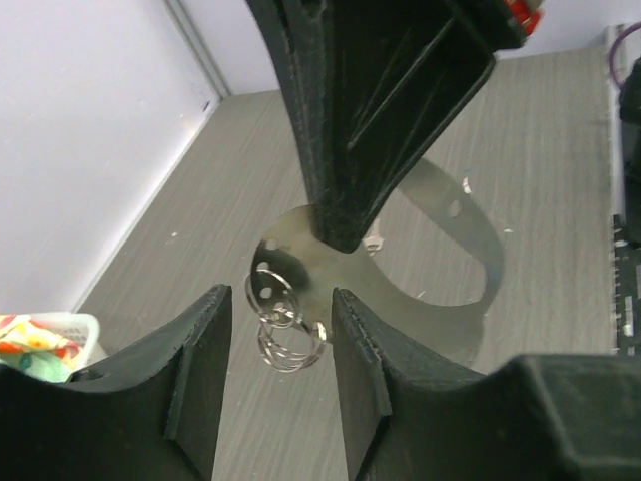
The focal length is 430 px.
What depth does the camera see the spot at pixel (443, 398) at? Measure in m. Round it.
0.05 m

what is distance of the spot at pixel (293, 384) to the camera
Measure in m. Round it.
0.47 m

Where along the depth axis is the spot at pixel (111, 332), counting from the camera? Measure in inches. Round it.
24 in

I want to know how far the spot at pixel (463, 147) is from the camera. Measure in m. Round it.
0.62 m

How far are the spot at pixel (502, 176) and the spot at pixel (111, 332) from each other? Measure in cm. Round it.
58 cm

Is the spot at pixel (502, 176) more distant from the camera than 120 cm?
nope

